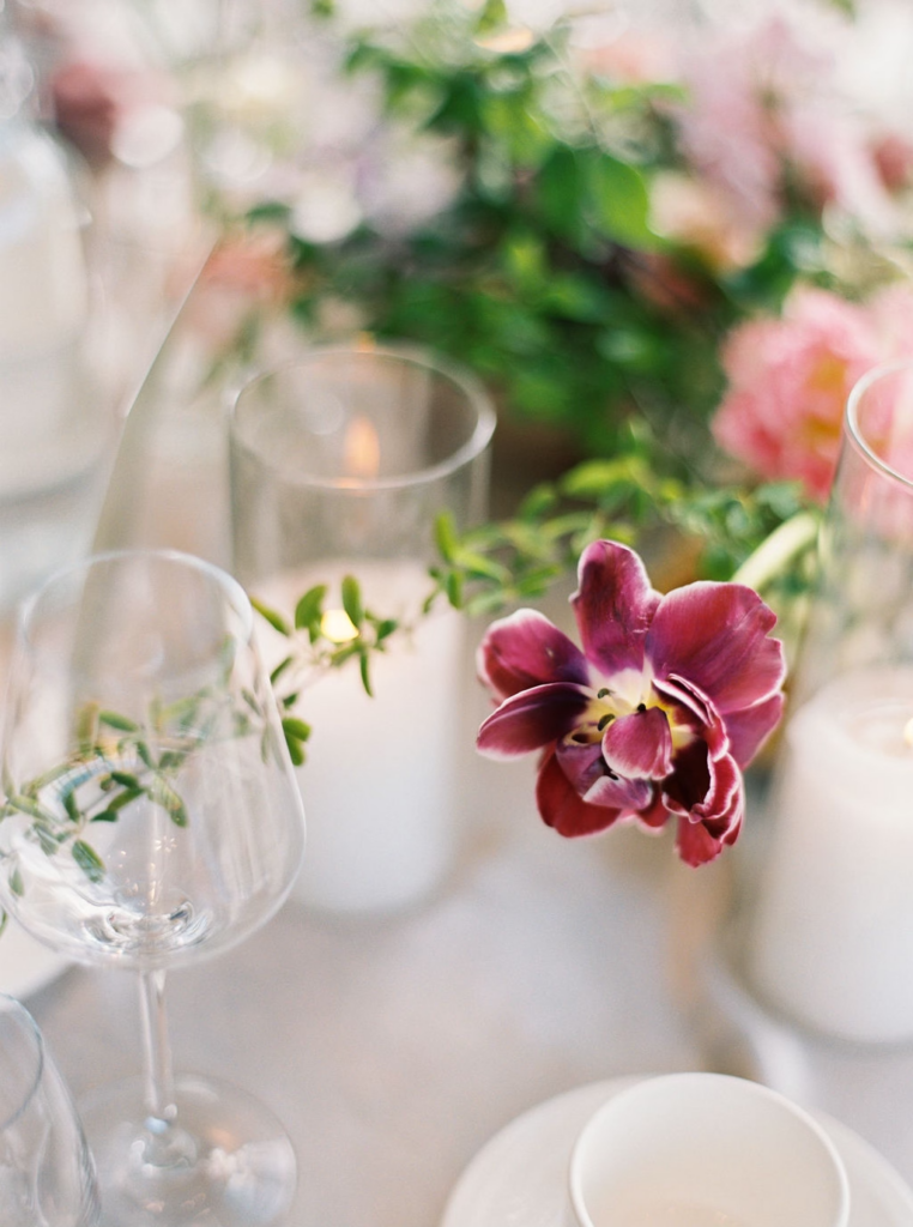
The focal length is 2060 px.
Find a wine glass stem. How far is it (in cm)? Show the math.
Pixel: (157, 1052)
Edge pixels: (151, 972), (162, 1130)
Apparent span = √((162 - 151)² + (1130 - 972)²) = 158 px
Physical span ≈ 5.0 cm
Distance from the camera = focal length × physical span / apparent span = 2060 × 5.0 / 158 = 65.2 cm
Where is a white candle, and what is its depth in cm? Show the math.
Pixel: (379, 749)
Edge pixels: (374, 911), (382, 564)
Apparent span = √((382 - 374)² + (911 - 564)²) = 347 px
Physical span ≈ 12.1 cm
Distance from the camera = focal length × physical span / apparent span = 2060 × 12.1 / 347 = 71.8 cm
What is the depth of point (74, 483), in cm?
85.8
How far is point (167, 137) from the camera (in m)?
1.064
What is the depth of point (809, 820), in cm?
67.7
